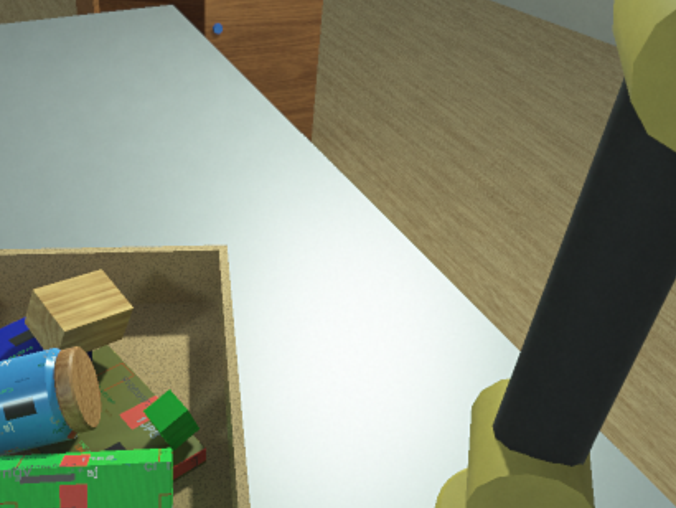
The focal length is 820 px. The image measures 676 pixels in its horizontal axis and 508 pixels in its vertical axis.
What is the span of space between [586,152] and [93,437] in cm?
227.6

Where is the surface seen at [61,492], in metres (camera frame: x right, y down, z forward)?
(-0.204, 0.176, 0.599)

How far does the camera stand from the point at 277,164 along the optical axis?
3.859 feet

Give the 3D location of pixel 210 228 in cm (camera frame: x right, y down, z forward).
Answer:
(-16.2, -3.2, 103.4)

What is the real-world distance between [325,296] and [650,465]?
1022mm

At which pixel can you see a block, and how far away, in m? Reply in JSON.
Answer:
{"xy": [78, 312], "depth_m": 0.736}

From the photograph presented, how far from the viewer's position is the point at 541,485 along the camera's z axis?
58.4 centimetres

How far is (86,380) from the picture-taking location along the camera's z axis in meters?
0.674

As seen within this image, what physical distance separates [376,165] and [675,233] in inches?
81.12

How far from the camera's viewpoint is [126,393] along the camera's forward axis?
30.19 inches

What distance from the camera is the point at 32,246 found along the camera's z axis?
38.17 inches

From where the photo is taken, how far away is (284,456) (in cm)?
75.7

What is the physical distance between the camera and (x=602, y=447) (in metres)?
0.805

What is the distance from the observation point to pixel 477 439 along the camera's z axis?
0.638 meters
